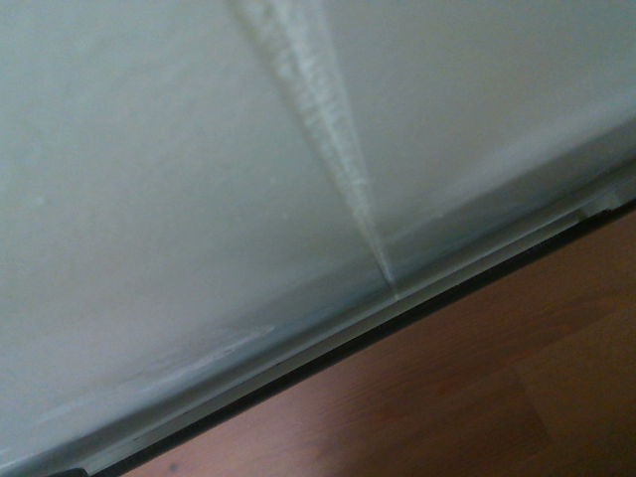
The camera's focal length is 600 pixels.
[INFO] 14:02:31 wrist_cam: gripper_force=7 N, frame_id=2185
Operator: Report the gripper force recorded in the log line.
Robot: 7 N
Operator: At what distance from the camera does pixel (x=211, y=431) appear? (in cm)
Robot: Measured from the camera, pixel (x=211, y=431) is 34.7 cm away.
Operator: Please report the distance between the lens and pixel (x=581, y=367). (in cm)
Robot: The depth of pixel (x=581, y=367) is 32.6 cm.
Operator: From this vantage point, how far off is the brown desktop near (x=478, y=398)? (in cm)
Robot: The depth of the brown desktop near (x=478, y=398) is 33.0 cm.
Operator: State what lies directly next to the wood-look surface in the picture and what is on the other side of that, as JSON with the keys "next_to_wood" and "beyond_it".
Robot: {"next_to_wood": "dark strip", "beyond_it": "pale grey surface"}
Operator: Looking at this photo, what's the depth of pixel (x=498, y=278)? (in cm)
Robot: The distance from the camera to pixel (x=498, y=278) is 34.1 cm.
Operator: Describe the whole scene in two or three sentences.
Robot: A pale grey, slightly glossy surface fills most of the view, with a lighter streak that narrows to a point near its lower edge. A dark strip runs diagonally along that edge, and a reddish-brown wood-look surface shows in the lower right. The picture is blurry and dimly lit, and it isn't clear what the pale object is.
